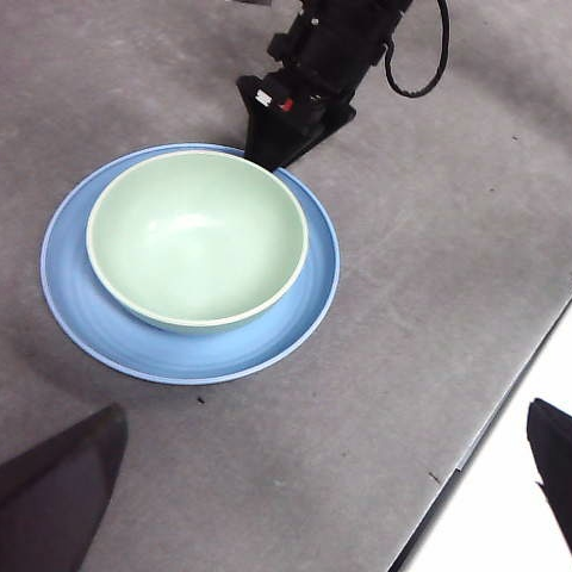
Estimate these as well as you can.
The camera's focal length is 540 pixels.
(1) Which side of the photo is the blue plate at (131, 346) on, left or right?
Solution: left
(2) If you guide a person facing the camera toward the blue plate at (131, 346) by clock directions, with 12 straight ahead, is it closer to 9 o'clock or 3 o'clock?
Solution: 3 o'clock
